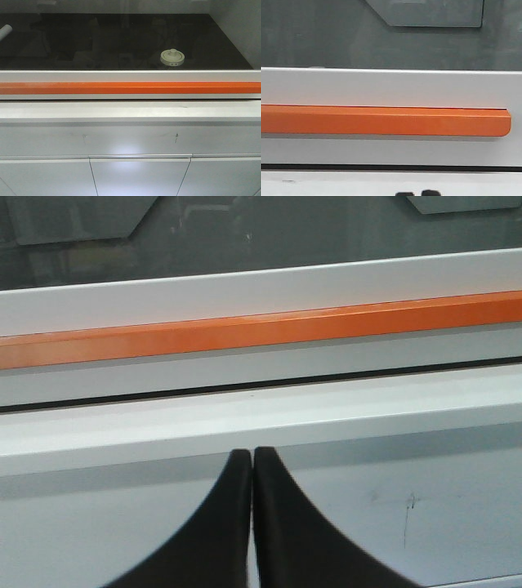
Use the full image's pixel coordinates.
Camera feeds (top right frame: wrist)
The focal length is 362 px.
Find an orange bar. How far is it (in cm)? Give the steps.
Location: (345, 120)
Opposite edges: (346, 134), (347, 106)
Span in the image = √((347 − 346)² + (134 − 106)²) = 28 px
Physical span ≈ 3.0 cm
Depth = focal length × physical span ÷ span in the image = 362 × 3.0 ÷ 28 = 38.8 cm
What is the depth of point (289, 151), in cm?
38.5
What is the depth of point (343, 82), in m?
0.373
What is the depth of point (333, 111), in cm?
36.5
